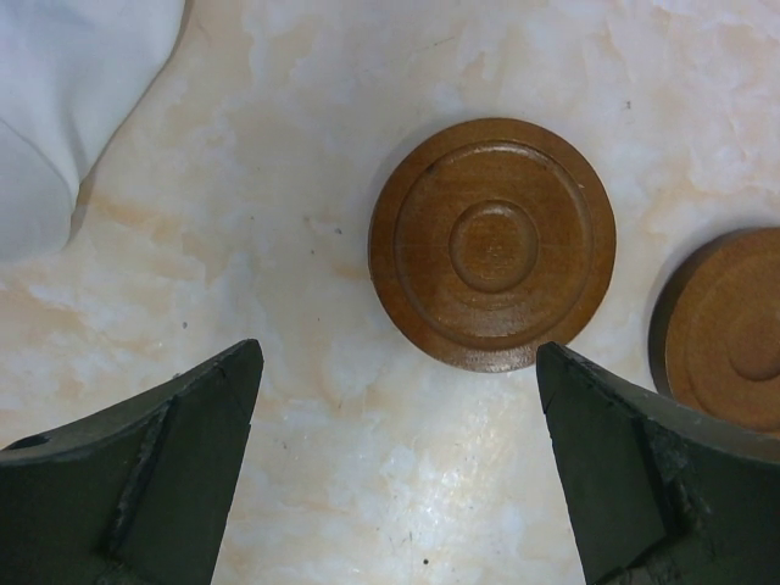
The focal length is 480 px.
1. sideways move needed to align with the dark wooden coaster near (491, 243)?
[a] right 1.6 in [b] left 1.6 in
a
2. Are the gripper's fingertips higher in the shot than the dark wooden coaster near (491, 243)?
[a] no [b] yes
a
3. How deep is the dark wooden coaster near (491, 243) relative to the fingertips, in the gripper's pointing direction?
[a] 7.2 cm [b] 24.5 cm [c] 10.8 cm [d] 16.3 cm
a
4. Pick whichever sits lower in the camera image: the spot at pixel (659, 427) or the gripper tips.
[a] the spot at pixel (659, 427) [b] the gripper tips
a
